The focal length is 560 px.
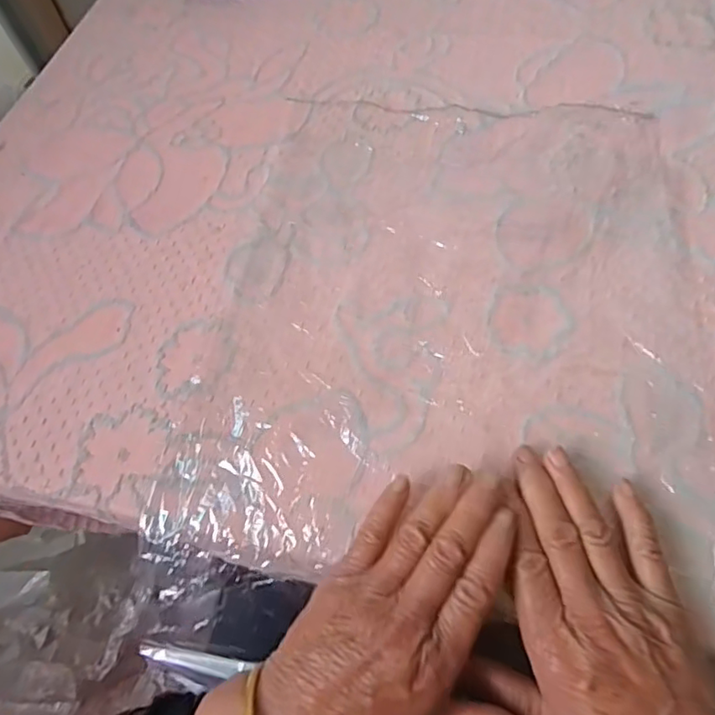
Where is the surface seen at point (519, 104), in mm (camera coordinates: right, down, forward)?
(136, -215, 455)

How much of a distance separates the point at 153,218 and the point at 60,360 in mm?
126

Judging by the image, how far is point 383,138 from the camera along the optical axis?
44.7 cm

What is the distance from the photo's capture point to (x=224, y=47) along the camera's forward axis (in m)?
0.508

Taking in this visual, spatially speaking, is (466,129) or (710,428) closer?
(710,428)

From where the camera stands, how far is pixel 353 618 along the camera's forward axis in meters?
0.276

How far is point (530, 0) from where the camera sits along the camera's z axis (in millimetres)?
516

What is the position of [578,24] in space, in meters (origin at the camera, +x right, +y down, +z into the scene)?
(0.205, -0.310, 0.494)

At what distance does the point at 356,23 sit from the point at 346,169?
19.3cm

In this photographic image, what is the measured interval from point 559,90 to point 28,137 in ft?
1.510

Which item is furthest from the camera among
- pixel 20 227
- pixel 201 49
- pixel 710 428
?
pixel 201 49

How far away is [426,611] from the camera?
0.904 ft

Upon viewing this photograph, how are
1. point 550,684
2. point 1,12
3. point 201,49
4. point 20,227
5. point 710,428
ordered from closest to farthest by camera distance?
point 550,684
point 710,428
point 20,227
point 201,49
point 1,12

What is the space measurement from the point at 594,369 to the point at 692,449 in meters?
0.066

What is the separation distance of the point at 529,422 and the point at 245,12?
1.569ft

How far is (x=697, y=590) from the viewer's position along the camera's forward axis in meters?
0.295

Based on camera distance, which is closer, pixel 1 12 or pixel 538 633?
pixel 538 633

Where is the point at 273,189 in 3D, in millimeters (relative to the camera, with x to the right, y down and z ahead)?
(-66, -134, 430)

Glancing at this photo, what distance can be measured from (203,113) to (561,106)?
1.003ft

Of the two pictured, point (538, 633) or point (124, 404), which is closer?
point (538, 633)

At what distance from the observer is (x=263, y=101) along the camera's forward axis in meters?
0.477

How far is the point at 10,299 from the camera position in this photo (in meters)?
0.399

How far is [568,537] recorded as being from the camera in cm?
29.3
